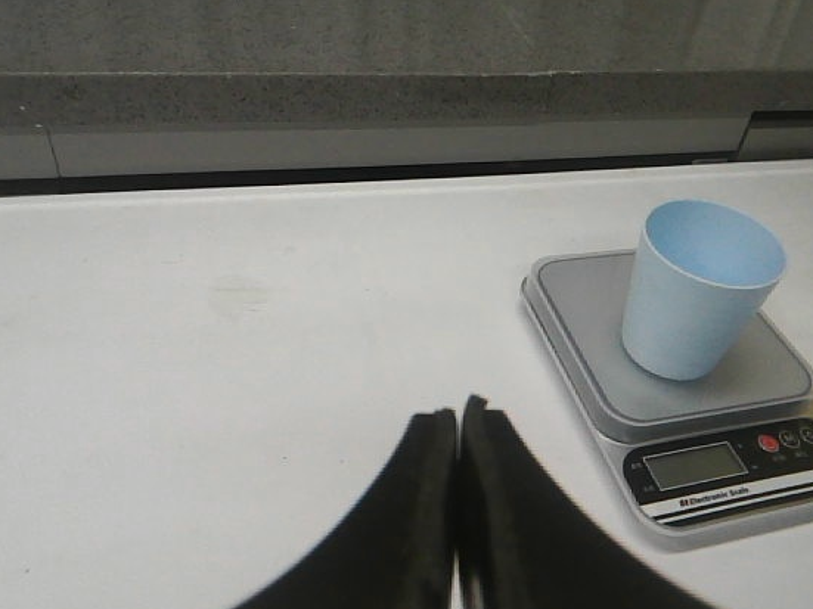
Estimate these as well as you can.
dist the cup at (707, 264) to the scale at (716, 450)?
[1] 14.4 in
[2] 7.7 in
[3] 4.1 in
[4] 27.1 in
3

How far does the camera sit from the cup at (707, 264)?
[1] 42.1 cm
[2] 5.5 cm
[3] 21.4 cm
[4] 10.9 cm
1

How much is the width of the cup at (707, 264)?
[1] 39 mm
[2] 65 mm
2

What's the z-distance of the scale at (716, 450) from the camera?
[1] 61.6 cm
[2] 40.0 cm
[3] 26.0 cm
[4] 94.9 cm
2

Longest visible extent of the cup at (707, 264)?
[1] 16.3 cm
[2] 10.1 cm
2

